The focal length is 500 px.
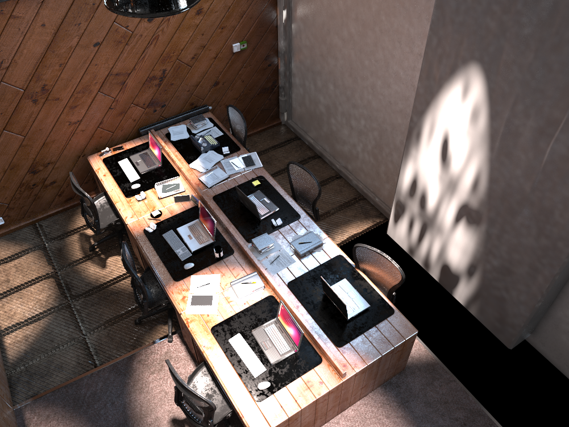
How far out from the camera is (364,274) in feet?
16.5

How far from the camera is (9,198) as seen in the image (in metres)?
6.21

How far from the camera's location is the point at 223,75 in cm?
686

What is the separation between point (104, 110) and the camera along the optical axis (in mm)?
6192

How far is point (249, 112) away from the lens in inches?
297

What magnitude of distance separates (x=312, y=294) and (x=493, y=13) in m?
2.83

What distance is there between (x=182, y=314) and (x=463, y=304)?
9.82 ft

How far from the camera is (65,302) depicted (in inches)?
225

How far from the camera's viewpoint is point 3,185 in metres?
6.05

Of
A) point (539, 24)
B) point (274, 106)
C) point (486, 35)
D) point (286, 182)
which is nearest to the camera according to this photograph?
point (539, 24)

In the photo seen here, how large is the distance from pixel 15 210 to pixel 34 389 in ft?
7.92

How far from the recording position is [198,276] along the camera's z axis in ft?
16.5

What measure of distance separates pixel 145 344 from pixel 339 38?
162 inches

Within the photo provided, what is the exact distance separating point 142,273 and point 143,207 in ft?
2.74

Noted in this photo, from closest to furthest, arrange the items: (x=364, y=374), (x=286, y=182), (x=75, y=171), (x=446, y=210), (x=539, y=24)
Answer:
1. (x=539, y=24)
2. (x=364, y=374)
3. (x=446, y=210)
4. (x=75, y=171)
5. (x=286, y=182)

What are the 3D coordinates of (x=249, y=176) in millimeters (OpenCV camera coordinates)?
(-422, -443, 6043)

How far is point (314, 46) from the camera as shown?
6.49 m

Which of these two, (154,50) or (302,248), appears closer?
(302,248)

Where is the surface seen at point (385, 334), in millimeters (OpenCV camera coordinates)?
(913, 1094, 4572)

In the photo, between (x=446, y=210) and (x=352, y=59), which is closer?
(x=446, y=210)

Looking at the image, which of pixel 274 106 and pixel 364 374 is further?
pixel 274 106

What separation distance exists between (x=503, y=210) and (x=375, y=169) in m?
2.22

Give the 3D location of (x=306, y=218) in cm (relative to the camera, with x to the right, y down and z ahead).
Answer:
(24, 6, 556)
